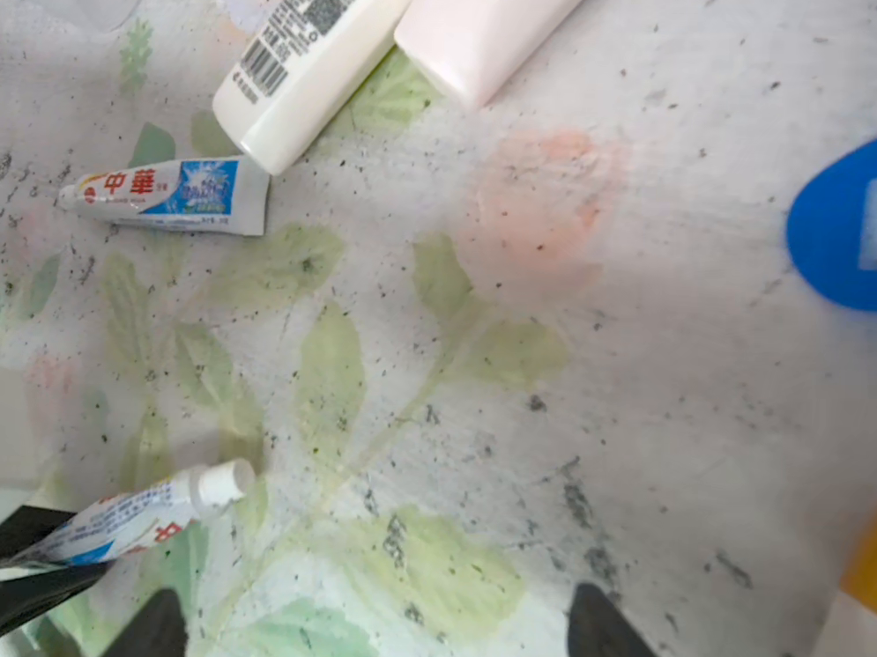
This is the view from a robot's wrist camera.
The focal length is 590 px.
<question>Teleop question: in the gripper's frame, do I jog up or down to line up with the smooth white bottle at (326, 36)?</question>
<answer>up</answer>
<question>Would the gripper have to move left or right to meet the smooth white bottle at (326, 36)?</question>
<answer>left</answer>
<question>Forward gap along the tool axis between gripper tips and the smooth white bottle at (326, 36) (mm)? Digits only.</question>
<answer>130</answer>
